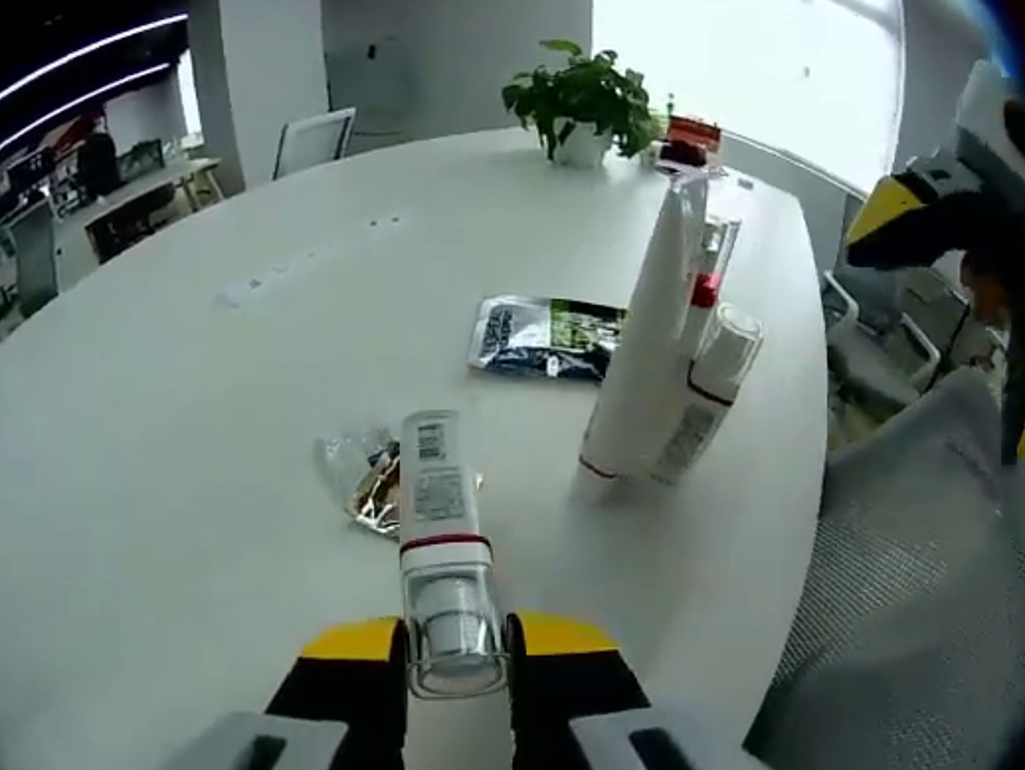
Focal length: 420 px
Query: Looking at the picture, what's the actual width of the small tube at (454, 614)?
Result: ~3 centimeters.
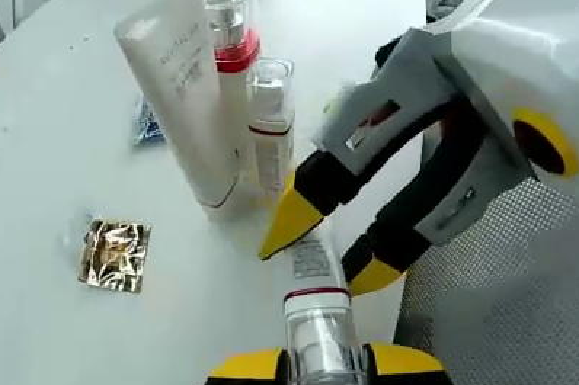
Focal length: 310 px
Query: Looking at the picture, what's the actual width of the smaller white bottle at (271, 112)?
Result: ~3 centimeters.
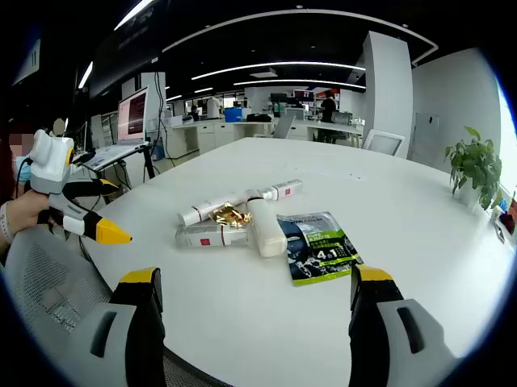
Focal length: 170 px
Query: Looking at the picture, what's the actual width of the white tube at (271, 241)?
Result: ~4 centimeters.
